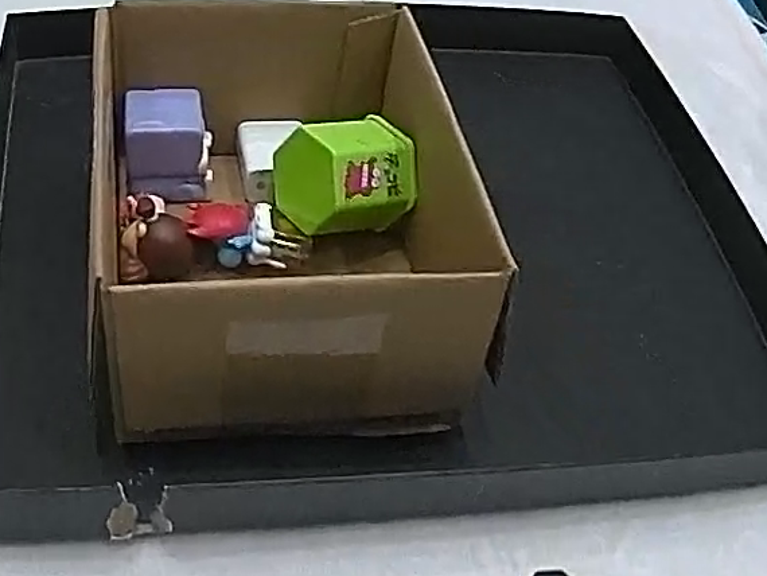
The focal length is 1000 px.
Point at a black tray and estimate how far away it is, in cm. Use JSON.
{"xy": [641, 259], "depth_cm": 52.6}
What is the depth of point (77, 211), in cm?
51.0
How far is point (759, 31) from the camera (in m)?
0.705
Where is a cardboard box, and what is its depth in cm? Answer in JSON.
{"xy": [304, 353], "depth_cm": 37.2}
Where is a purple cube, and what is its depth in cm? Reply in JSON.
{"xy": [170, 137], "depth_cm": 47.5}
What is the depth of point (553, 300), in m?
0.499
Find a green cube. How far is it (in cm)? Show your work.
Position in the image: (351, 178)
Endpoints: (273, 182), (416, 169)
Size in the image = √((416 − 273)² + (182 − 169)²) = 144 px
Actual size ≈ 6.8 cm
Distance = focal length × actual size / size in the image = 1000 × 6.8 / 144 = 47.2 cm
